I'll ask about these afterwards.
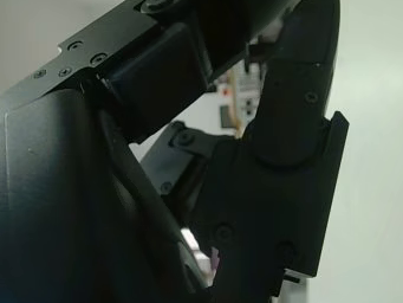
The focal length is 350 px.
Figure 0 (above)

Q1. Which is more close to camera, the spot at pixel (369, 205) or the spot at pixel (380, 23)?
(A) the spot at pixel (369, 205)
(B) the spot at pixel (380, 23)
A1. (B) the spot at pixel (380, 23)

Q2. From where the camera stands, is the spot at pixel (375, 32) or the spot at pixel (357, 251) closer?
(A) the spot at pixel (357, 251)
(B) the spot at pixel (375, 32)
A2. (B) the spot at pixel (375, 32)

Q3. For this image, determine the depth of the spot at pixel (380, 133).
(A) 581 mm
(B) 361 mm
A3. (B) 361 mm

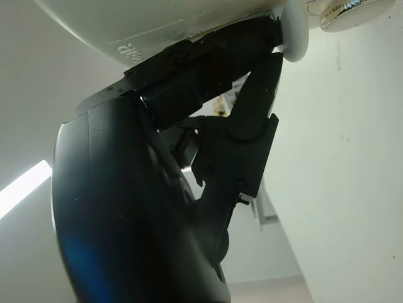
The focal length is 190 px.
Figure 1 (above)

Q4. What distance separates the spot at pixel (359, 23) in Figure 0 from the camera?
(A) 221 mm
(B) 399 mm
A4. (B) 399 mm

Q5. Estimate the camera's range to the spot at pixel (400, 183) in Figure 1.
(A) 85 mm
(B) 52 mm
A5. (A) 85 mm

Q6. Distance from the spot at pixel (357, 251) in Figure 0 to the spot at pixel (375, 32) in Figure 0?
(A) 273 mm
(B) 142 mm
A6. (A) 273 mm

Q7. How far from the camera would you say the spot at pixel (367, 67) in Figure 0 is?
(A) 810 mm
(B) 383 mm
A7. (B) 383 mm

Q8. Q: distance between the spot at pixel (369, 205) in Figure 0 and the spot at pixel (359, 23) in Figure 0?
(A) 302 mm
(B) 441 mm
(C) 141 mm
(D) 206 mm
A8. (D) 206 mm

